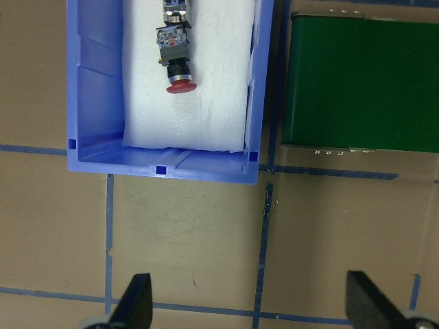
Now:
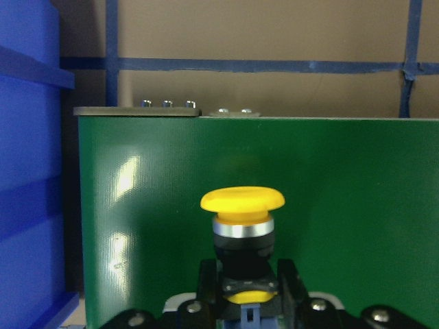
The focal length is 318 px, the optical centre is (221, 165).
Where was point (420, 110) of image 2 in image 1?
out of view
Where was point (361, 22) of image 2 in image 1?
out of view
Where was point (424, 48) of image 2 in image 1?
out of view
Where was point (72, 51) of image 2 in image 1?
out of view
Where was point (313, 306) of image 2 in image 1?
on the gripper
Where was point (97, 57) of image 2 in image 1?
out of view
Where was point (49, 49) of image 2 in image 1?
out of view
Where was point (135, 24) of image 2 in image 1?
out of view
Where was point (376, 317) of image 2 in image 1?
on the gripper
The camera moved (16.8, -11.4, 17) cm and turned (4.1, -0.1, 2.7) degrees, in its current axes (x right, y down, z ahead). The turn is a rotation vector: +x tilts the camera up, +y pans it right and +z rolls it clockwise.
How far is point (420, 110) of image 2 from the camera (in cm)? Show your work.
Match in image 1: out of view, so can't triangulate
Depth by eye ≈ 26.3 cm
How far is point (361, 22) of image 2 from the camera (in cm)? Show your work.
Match in image 1: out of view, so can't triangulate
Depth by eye ≈ 25.8 cm
